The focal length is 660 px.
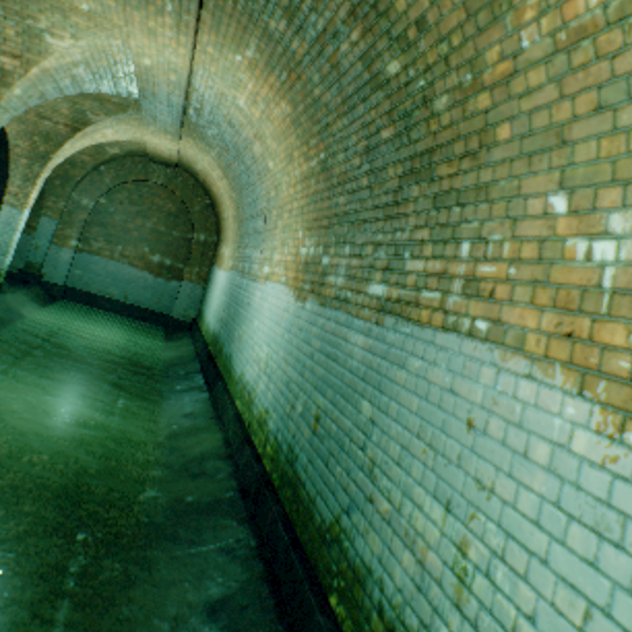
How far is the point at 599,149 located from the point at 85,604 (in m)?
3.96

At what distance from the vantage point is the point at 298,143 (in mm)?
7138

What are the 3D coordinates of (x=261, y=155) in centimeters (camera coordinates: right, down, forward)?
(-81, -238, 940)

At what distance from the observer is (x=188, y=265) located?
19428 mm

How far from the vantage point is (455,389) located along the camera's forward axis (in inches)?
127

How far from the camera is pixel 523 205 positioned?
288cm

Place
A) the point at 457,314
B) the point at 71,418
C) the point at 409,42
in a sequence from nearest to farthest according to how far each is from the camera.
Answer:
1. the point at 457,314
2. the point at 409,42
3. the point at 71,418

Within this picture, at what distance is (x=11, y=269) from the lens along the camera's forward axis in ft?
59.7

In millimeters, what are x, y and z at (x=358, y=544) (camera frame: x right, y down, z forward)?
(218, 1203, 3931)

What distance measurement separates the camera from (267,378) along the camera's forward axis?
7440 millimetres

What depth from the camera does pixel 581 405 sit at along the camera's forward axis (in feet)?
7.71

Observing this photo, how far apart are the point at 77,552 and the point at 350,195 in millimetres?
3401

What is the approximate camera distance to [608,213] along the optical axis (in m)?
2.33

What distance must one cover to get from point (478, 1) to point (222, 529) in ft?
14.4

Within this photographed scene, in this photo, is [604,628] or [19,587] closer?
[604,628]

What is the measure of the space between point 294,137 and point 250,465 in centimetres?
346

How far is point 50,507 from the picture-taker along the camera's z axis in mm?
5906

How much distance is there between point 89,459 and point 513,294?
5.77m

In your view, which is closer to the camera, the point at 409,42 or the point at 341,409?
the point at 409,42

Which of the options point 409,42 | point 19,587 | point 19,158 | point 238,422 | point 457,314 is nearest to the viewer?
point 457,314

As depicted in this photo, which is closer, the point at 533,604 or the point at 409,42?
the point at 533,604

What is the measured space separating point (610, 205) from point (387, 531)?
2.05 metres

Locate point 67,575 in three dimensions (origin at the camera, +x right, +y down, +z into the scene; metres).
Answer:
(-1.66, 1.66, 4.68)
